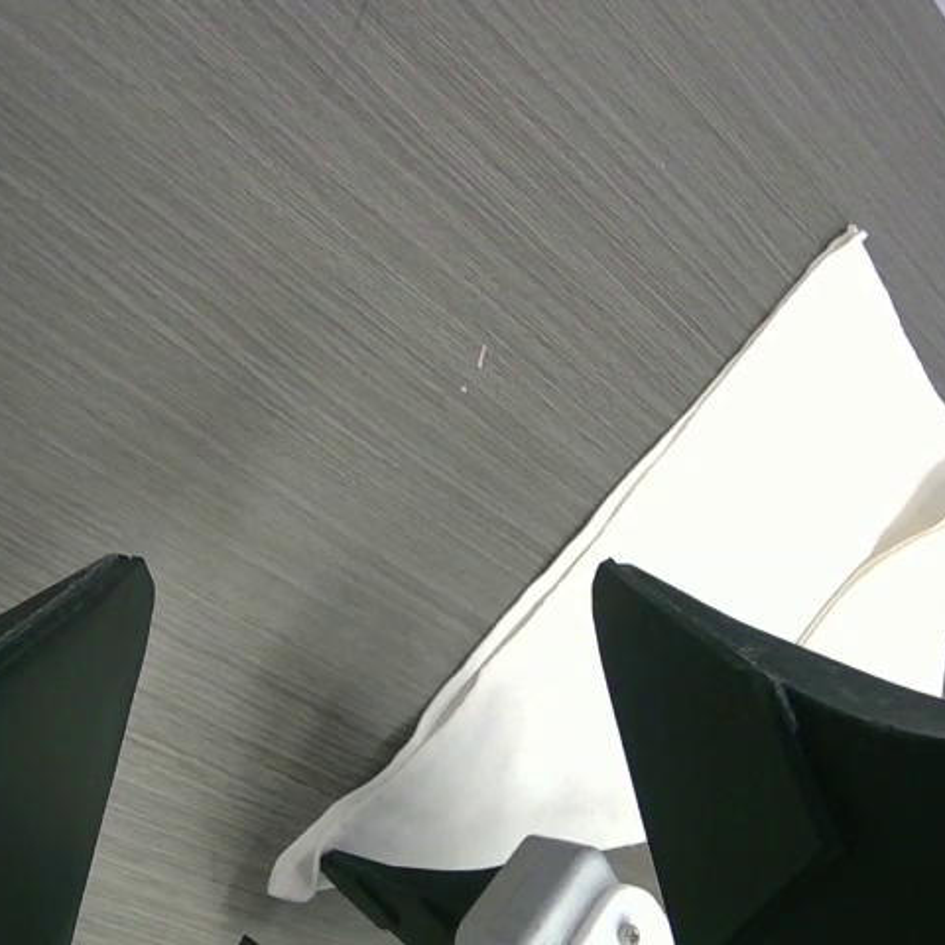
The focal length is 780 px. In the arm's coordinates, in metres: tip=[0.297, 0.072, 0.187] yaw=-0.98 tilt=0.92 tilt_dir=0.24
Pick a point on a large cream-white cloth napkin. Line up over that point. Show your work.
Large cream-white cloth napkin: pixel (812, 501)
Where the gripper would land: (197, 509)
Gap right in the image ≈ 0.354 m
Gap up in the image ≈ -0.007 m
Image right, in the arm's axes = (cos(yaw), sin(yaw)) = (cos(-0.98), sin(-0.98)) = (0.557, -0.830)
Image up, in the arm's axes = (-sin(yaw), cos(yaw)) = (0.830, 0.557)
Move = gap right × image right + gap up × image up = 0.354 × (0.557, -0.830) + (-0.007) × (0.830, 0.557) = (0.191, -0.298) m
Goal = tip + move = (0.297, 0.072) + (0.191, -0.298) = (0.488, -0.226) m
Length of the move = √(0.191² + (-0.298)²) = 0.354 m
Lined up already (within 0.02 m)? 0.354 ≥ 0.02, so no
